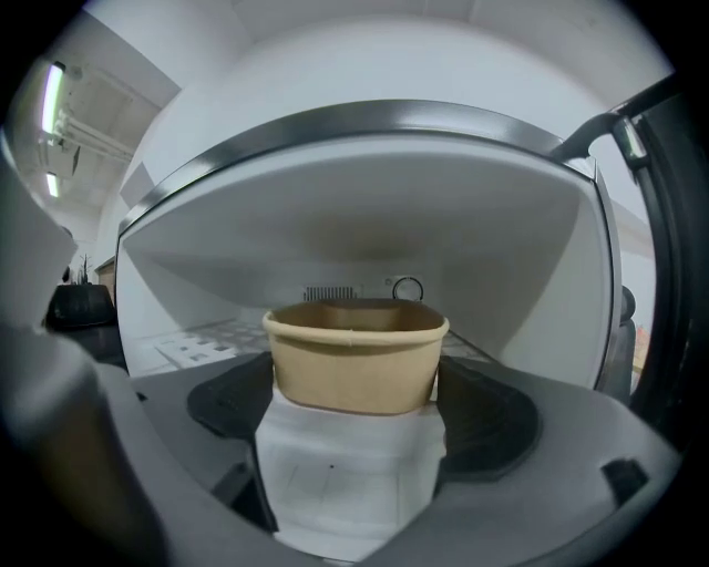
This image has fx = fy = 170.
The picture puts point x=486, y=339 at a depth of 11.9 centimeters.
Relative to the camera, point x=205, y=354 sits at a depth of 12.7 centimeters.
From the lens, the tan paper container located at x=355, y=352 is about 6.3 centimeters away.
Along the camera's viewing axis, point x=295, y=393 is 6.9 centimeters out.
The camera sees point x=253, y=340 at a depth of 18.4 centimeters.
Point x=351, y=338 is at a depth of 6.3 centimeters.
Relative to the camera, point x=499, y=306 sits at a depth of 10.7 centimeters.
